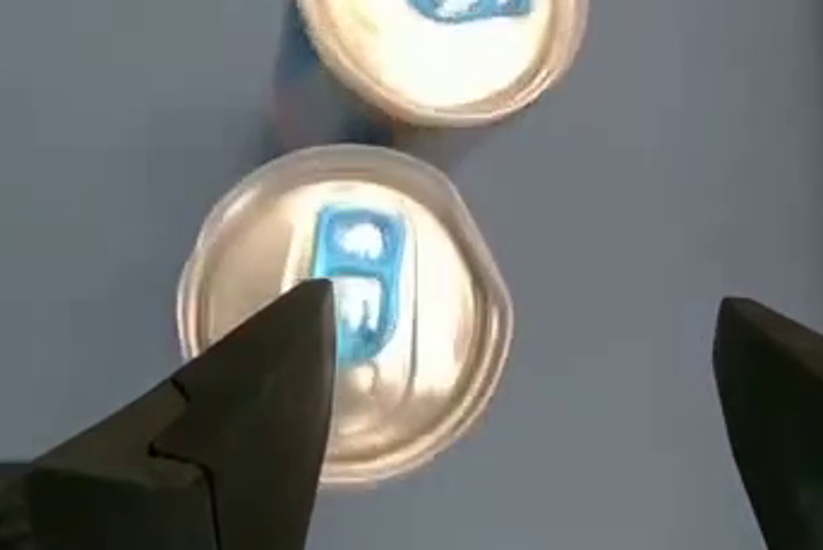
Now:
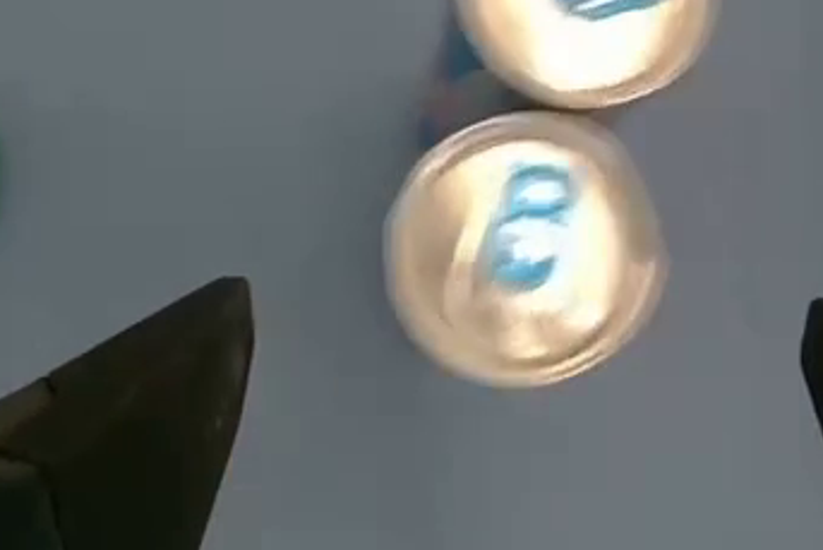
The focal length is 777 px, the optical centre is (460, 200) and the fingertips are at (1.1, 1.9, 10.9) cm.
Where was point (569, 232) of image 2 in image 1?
[396, 286]
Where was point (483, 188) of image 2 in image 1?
[293, 236]
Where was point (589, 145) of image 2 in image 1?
[416, 182]
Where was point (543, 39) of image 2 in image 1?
[394, 45]
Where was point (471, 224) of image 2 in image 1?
[283, 279]
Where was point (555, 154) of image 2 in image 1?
[374, 195]
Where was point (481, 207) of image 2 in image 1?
[291, 259]
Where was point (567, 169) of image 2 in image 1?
[389, 213]
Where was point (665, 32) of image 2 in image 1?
[532, 46]
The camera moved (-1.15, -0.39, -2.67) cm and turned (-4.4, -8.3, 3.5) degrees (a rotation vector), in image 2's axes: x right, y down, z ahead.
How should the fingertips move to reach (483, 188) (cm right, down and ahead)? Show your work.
Match in image 1: (293, 236)
Lens distortion: small
With the camera's turn undone = (293, 236) rotated by (4.4, 8.3, -3.5) degrees = (409, 183)
Shift in x = 409 - 483 = -74 px
Pixels from centre = 409 - 460 = -51 px
Depth = (focal length · move right - pixels from centre · move ahead) / shift = (777 · (-1.15) - (-51) · (-2.67)) / (-74) = (-893.55 - 136.17) / (-74) = -1029.72 / (-74) = 13.9 cm
Right of the camera = (x - centre x) · depth / focal length = (483 - 460) · 13.9 / 777 = 0.4 cm
Down from the camera = (y - centre y) · depth / focal length = (188 - 200) · 13.9 / 777 = -0.2 cm
Offset = (right, down, depth) - fingertips = (0.4, -0.2, 13.9) - (1.1, 1.9, 10.9) = (-0.7, -2.1, 3.0) cm
Would the fingertips close on that exact spot? no
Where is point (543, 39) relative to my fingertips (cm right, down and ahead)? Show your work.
Match in image 1: (394, 45)
Lens distortion: small
With the camera's turn undone = (394, 45) rotated by (4.4, 8.3, -3.5) degrees = (495, -17)
Shift in y = -17 - 39 = -56 px
Pixels from centre = -17 - 200 = -217 px
Depth = (focal length · move down - pixels from centre · move ahead) / shift = (777 · (-0.39) - (-217) · (-2.67)) / (-56) = (-303.03 - 579.39) / (-56) = -882.42 / (-56) = 15.8 cm
Right of the camera = (x - centre x) · depth / focal length = (543 - 460) · 15.8 / 777 = 1.7 cm
Down from the camera = (y - centre y) · depth / focal length = (39 - 200) · 15.8 / 777 = -3.3 cm
Offset = (right, down, depth) - fingertips = (1.7, -3.3, 15.8) - (1.1, 1.9, 10.9) = (0.6, -5.2, 4.9) cm
Would the fingertips close on that exact spot? no
